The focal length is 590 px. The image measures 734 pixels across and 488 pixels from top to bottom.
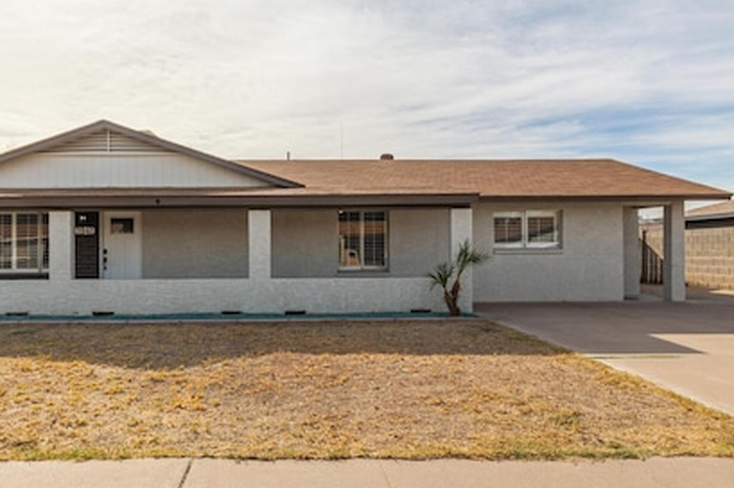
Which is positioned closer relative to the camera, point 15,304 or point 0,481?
point 0,481

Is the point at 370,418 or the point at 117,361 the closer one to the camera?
the point at 370,418

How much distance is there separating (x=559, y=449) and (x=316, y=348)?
5.01m

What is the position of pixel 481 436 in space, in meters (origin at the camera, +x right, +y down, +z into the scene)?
(1.03, 1.78, 5.48)

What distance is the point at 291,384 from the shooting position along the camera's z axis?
7.23 meters

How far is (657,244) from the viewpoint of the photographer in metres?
23.0

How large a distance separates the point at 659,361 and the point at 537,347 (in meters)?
1.73

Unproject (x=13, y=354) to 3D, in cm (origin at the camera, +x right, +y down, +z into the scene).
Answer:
(-559, 175, 861)

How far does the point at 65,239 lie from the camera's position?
1251cm

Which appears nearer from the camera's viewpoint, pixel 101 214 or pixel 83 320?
pixel 83 320

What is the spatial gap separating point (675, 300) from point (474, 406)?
12.7 m

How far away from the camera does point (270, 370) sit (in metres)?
7.96

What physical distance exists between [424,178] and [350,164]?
3.21 meters

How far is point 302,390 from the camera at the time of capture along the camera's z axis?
701 cm

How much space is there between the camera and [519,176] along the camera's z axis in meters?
18.4

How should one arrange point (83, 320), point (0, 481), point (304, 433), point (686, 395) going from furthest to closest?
point (83, 320)
point (686, 395)
point (304, 433)
point (0, 481)

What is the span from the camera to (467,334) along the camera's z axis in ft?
37.1

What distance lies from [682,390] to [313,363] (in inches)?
183

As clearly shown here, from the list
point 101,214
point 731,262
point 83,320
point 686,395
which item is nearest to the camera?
point 686,395

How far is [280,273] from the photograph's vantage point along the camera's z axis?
51.8 ft

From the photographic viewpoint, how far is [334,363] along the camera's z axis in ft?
28.1

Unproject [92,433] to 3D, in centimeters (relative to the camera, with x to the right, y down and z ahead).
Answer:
(-260, 180, 522)

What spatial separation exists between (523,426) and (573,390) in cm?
170
